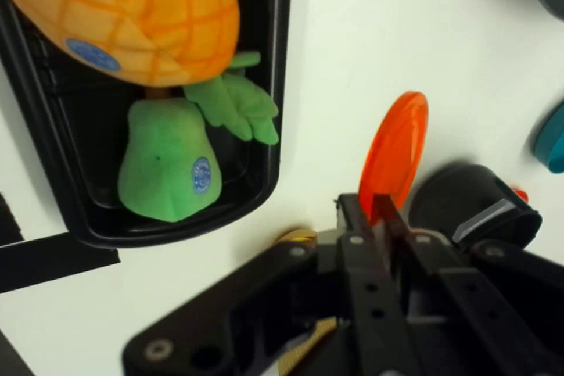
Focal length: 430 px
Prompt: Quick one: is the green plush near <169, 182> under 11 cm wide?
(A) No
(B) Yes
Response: (B) Yes

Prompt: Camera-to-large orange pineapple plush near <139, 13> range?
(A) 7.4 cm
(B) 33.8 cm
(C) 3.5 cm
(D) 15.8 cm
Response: (D) 15.8 cm

